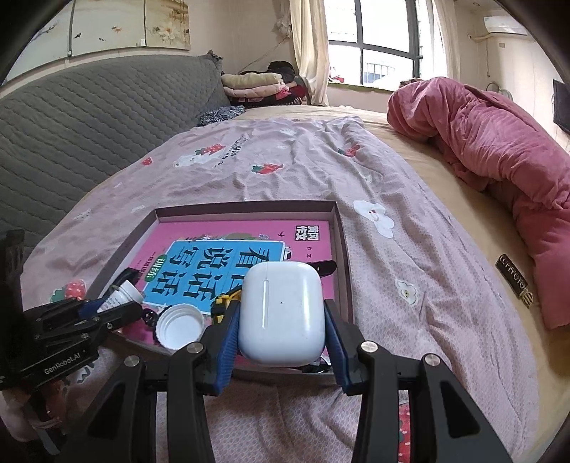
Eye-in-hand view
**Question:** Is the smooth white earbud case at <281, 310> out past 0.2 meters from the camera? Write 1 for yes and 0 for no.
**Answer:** 0

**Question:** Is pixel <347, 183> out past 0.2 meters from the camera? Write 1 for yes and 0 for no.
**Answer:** 1

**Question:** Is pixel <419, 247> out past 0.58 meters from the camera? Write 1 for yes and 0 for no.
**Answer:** 0

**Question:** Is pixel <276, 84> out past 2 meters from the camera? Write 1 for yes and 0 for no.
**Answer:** 0

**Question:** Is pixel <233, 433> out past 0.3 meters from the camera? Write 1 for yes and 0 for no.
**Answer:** 0

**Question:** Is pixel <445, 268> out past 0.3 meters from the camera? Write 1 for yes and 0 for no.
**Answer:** 0

